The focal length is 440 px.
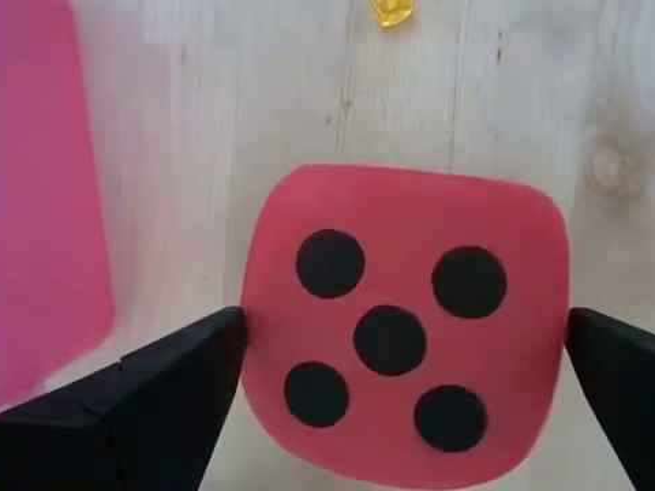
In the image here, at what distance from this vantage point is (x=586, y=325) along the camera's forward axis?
95mm

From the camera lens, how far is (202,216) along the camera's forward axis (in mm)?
208

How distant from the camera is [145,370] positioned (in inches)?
2.93

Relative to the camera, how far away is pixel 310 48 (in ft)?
0.636

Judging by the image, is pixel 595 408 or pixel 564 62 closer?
pixel 595 408

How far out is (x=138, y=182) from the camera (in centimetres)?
21.4

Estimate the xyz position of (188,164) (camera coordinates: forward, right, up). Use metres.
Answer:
(0.208, -0.063, 0.037)

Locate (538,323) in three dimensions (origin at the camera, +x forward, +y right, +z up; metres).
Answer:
(0.102, 0.051, -0.019)

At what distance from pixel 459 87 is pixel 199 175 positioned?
121 mm

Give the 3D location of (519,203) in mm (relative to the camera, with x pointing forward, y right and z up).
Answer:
(102, 46, 10)

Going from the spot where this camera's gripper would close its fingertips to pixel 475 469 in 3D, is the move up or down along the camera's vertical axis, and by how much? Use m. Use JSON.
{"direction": "down", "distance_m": 0.037}

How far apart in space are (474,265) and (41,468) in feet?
0.289

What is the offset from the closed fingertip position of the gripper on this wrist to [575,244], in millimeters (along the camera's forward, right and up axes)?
(69, 86, 20)

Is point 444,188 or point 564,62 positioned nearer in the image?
point 444,188

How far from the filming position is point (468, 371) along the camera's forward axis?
0.106 m

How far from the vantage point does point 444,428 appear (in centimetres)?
10.8

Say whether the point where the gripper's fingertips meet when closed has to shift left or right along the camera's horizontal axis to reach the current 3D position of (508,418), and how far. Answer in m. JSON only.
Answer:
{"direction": "right", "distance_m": 0.027}

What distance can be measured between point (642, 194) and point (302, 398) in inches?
6.33

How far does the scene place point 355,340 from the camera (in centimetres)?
10.3

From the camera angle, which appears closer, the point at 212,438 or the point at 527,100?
the point at 212,438

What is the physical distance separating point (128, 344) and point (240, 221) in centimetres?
8.3

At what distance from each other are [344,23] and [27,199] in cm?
14.2

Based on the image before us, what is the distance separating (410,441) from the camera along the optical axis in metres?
0.108

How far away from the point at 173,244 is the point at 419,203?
141mm

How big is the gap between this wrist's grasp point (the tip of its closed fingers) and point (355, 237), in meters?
0.025
